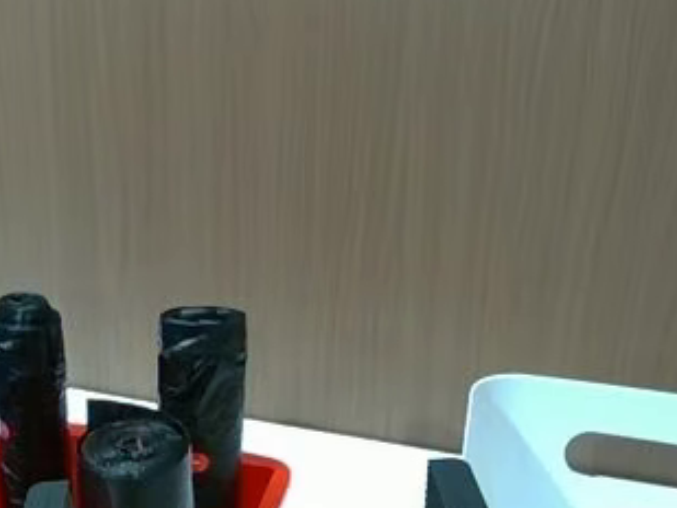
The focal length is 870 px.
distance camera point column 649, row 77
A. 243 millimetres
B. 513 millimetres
B.

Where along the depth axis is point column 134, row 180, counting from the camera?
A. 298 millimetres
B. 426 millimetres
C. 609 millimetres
C.

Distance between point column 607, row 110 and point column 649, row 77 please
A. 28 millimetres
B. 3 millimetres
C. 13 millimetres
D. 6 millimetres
A.

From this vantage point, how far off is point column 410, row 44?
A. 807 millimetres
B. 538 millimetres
B.

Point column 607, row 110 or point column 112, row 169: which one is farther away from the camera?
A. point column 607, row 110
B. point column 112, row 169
B.

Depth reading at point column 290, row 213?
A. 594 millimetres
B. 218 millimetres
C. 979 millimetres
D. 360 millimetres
A.

